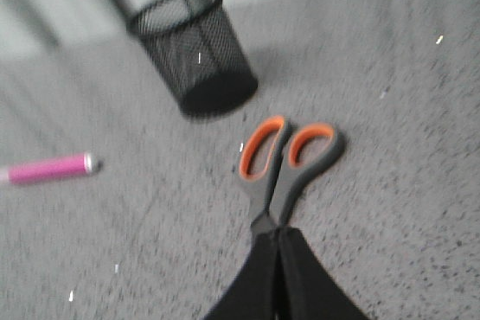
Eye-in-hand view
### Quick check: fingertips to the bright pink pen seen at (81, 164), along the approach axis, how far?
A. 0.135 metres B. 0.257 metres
B.

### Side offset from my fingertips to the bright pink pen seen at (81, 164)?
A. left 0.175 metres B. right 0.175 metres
A.

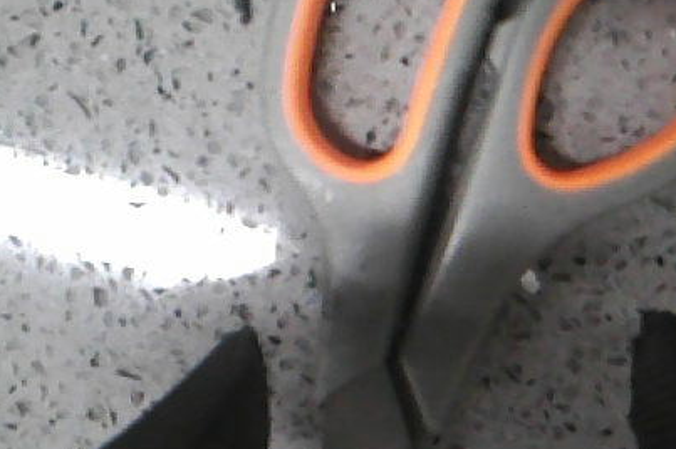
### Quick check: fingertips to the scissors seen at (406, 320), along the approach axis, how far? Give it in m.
0.021 metres.

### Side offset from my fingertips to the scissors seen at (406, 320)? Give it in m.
Left 0.009 metres.

